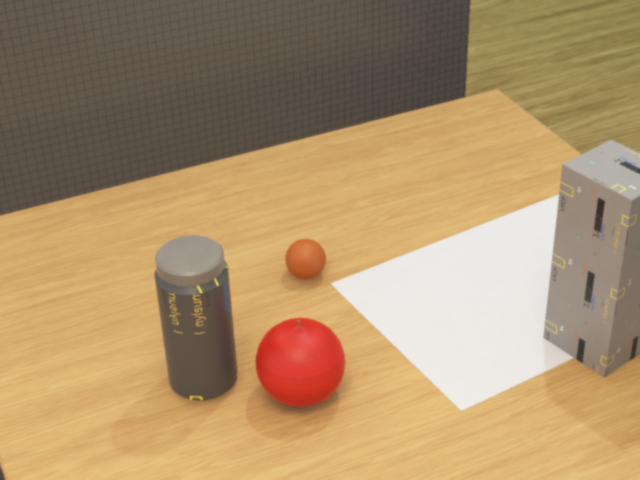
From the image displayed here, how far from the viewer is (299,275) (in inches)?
46.67

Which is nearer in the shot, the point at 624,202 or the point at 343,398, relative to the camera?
the point at 624,202

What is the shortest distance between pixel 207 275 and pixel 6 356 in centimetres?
26.5

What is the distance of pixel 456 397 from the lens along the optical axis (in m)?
1.050

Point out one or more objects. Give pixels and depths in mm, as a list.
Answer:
- ball (305,259): 1176 mm

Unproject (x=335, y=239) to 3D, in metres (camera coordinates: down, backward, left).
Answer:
(-0.001, -1.262, -0.017)

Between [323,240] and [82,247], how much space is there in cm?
26.6

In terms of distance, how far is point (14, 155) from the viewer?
1398 mm

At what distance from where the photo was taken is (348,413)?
1.038 m

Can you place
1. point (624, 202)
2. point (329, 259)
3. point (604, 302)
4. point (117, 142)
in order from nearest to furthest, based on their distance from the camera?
point (624, 202)
point (604, 302)
point (329, 259)
point (117, 142)

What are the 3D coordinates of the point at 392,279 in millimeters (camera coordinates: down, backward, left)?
(41, -1198, -76)

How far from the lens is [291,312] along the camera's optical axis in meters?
1.159

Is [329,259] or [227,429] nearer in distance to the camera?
[227,429]

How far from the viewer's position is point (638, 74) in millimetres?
3317

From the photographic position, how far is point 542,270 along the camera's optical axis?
1.204 m

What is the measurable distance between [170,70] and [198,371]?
524 mm

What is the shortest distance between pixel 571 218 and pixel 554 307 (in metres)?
0.106

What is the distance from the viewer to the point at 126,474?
0.984m
